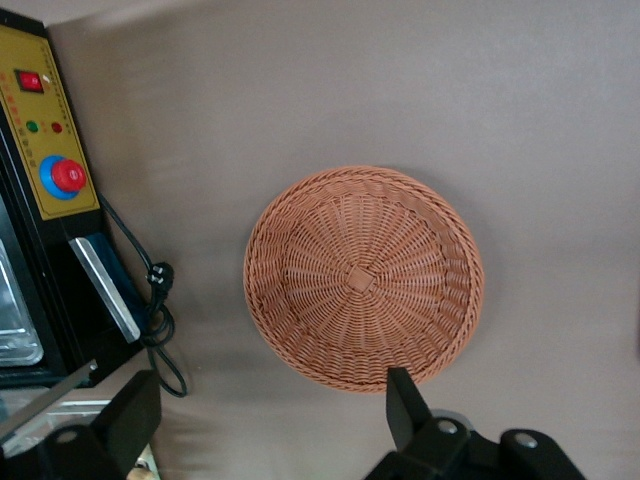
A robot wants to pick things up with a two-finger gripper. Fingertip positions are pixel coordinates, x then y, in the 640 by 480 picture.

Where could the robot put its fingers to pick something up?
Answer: [[145, 272], [173, 275]]

